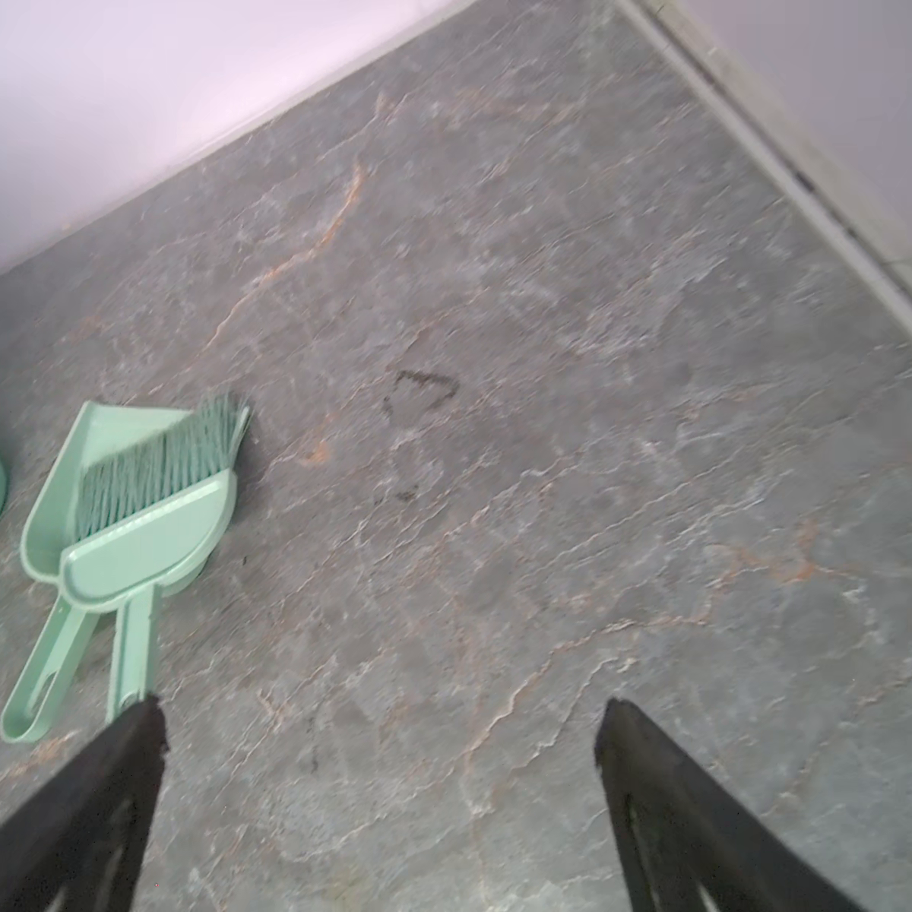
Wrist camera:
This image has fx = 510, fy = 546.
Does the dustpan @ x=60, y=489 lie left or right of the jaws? Left.
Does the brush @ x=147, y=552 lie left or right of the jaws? Left.
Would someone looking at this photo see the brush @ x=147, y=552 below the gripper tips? No.
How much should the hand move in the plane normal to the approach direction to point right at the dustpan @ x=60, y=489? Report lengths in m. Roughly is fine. Left: 0.23 m, down: 0.11 m.
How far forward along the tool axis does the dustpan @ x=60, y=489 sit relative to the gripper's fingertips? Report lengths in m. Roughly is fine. 0.25 m.
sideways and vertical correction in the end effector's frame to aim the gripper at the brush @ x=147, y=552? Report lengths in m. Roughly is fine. Left: 0.14 m, down: 0.11 m.
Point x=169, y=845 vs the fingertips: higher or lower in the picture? Lower.
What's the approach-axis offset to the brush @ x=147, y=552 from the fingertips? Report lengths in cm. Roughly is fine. 18 cm.
